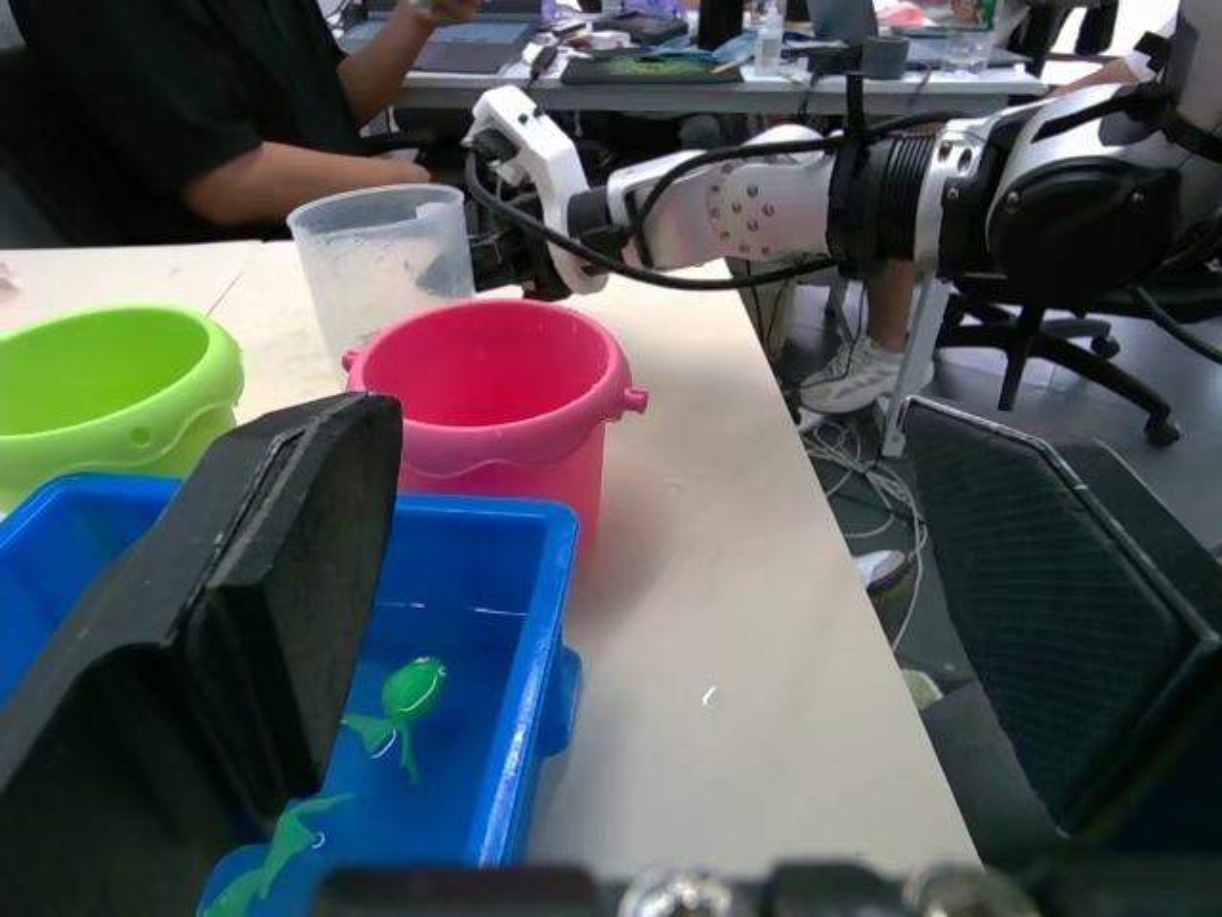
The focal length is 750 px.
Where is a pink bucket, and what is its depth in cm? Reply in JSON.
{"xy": [510, 386], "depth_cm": 34.8}
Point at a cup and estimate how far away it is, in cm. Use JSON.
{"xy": [384, 249], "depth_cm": 38.1}
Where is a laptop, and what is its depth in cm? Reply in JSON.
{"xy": [482, 46], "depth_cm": 114.5}
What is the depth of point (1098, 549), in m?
0.064
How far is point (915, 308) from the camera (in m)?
1.346
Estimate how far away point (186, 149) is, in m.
0.810
